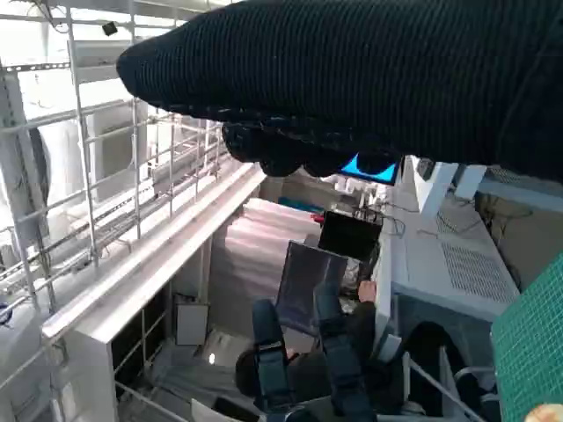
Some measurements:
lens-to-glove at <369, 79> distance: 0.058 meters
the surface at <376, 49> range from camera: 0.057 meters
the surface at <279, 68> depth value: 0.062 meters
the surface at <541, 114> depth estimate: 0.051 meters
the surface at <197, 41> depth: 0.067 meters
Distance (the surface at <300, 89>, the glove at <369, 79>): 0.012 meters
